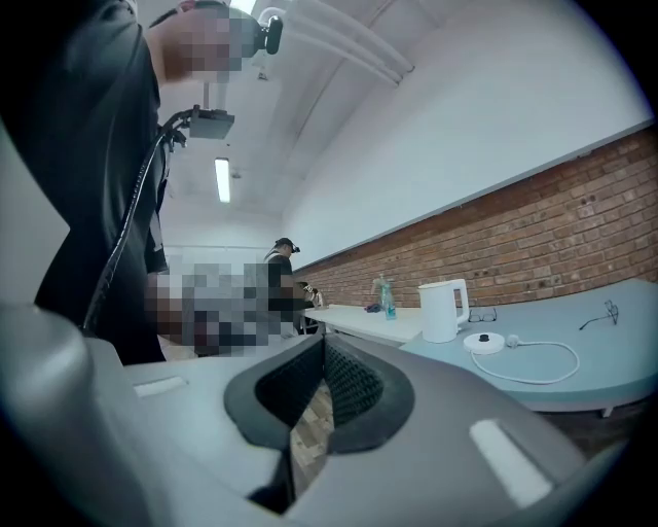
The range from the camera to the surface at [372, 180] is 4.5 ft.
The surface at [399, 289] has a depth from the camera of 4.2 ft.
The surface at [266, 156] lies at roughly 7.3 ft from the camera.
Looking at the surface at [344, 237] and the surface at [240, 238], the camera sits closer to the surface at [344, 237].
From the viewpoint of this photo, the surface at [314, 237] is 8.0 ft away.
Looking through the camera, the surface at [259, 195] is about 10.5 ft away.
